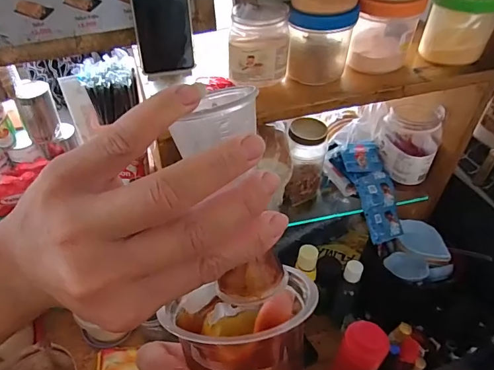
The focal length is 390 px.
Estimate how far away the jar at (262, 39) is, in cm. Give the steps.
Edge pixels: (258, 2), (258, 87)
Real size ≈ 11.7 cm
Apparent size = 87 − 2 = 85 px
Distance = focal length × real size / apparent size = 390 × 11.7 / 85 = 53.7 cm
